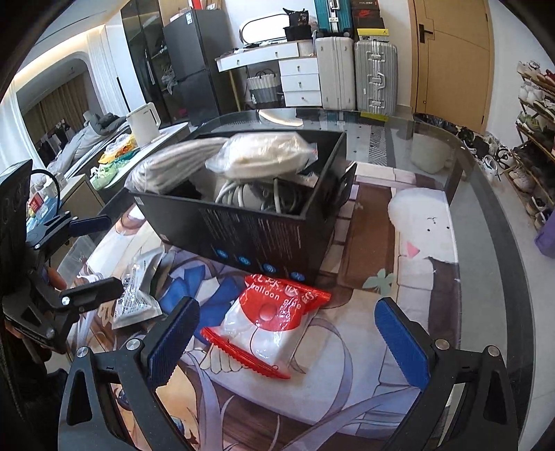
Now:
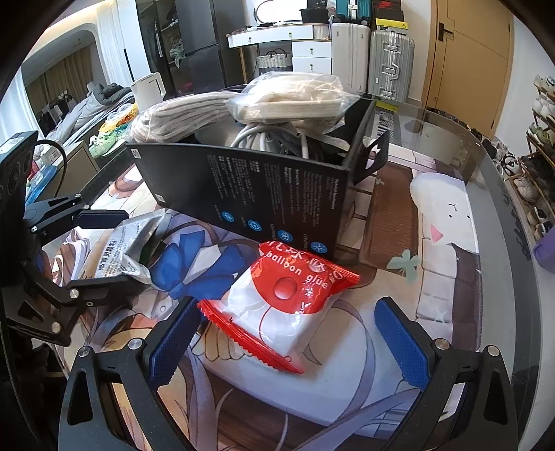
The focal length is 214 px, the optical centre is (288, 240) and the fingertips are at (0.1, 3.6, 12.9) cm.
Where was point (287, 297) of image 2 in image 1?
[269, 318]
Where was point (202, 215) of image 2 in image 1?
[201, 251]
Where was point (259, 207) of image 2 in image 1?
[245, 247]
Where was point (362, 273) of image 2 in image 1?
[339, 294]
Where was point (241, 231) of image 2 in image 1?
[235, 265]
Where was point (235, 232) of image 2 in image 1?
[230, 266]
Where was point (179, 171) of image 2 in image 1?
[177, 217]
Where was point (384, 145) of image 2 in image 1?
[349, 182]
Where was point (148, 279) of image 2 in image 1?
[158, 310]
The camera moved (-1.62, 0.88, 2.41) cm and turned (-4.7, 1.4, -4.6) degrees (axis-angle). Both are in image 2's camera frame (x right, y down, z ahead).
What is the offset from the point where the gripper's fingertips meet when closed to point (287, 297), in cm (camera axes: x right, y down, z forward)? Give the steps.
Same point in image 1: (269, 318)
Lens distortion: small
Without the rotation = (269, 318) rotated by (4.7, -1.4, 4.6) degrees = (259, 297)
Parallax in x = 259 - 287 = -28 px
Pixels from centre = 259 - 288 = -29 px
Depth = (focal length * move right - pixels from centre * move ahead) / parallax = (214 * (-1.62) - (-29) * 2.41) / (-28) = (-346.68 - (-69.89)) / (-28) = -276.79 / (-28) = 9.9 cm
Right of the camera = (x - centre x) * depth / focal length = (287 - 288) * 9.9 / 214 = 0.0 cm
Down from the camera = (y - centre y) * depth / focal length = (297 - 240) * 9.9 / 214 = 2.6 cm
Offset = (right, down, depth) - fingertips = (0.0, 2.6, 9.9) - (0.1, 3.6, 12.9) = (-0.1, -1.0, -3.0) cm
Between the fingers? maybe
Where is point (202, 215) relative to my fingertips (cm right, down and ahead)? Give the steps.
Same point in image 1: (201, 251)
Lens distortion: too large to triangulate
Depth by eye ≈ 15.6 cm
Right of the camera ≈ -6.7 cm
Down from the camera ≈ -2.0 cm
Offset = (right, down, depth) - fingertips = (-6.7, -2.0, 15.6) - (0.1, 3.6, 12.9) = (-6.8, -5.6, 2.7) cm
Between the fingers? no
